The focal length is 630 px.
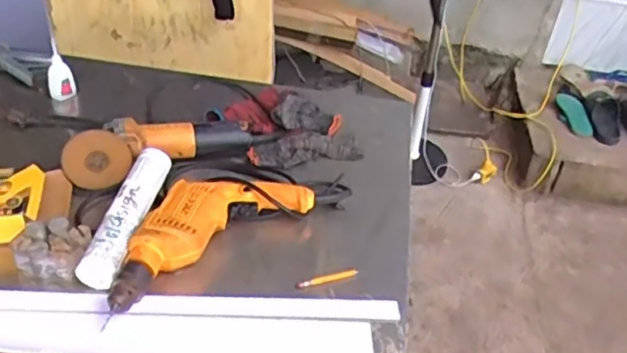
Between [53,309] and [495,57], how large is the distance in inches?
80.38

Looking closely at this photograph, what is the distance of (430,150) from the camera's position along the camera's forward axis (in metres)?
2.263

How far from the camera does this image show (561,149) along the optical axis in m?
2.167

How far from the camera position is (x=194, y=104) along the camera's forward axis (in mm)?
1162

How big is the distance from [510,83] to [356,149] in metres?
1.625

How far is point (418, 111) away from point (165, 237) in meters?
1.532

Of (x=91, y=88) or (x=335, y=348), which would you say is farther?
(x=91, y=88)

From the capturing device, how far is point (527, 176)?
2161 mm

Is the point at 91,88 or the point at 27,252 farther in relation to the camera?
the point at 91,88

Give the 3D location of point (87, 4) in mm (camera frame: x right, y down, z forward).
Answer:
(-588, -448, 1636)

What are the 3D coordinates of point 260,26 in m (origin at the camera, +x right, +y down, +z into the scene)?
(-0.147, -0.417, 1.741)

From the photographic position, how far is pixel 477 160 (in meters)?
2.235

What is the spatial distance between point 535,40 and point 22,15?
172.5 cm

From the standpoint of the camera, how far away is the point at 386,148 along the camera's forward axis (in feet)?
3.492

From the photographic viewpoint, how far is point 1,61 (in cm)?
112.0

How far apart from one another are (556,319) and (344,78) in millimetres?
1212

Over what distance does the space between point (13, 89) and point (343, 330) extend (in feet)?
2.490

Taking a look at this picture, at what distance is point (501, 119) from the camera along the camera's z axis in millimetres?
2353

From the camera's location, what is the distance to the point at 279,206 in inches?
34.82

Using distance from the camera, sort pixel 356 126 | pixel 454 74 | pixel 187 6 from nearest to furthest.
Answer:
1. pixel 356 126
2. pixel 187 6
3. pixel 454 74

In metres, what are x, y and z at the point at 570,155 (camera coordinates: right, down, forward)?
(0.873, -0.070, 2.131)

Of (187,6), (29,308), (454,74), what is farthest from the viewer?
(454,74)

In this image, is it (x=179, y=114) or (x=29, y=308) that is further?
(x=179, y=114)
